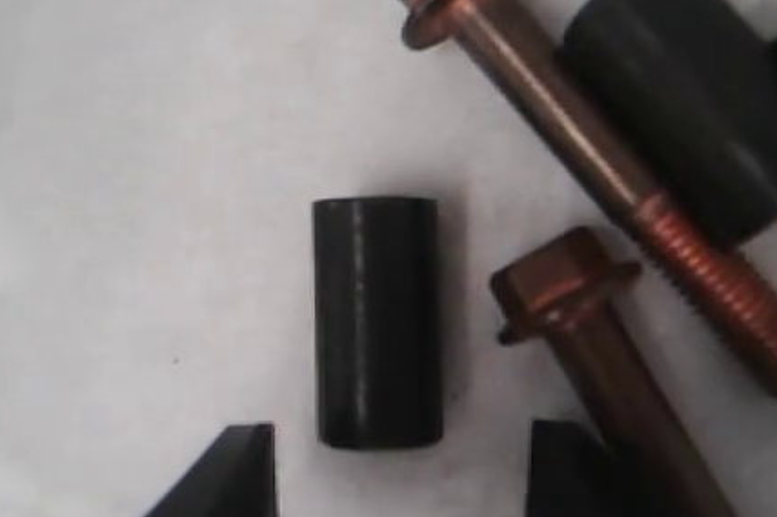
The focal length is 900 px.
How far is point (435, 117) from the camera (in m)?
0.127
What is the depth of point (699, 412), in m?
0.117
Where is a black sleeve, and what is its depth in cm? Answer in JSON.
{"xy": [379, 323], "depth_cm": 11.6}
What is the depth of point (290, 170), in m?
0.135
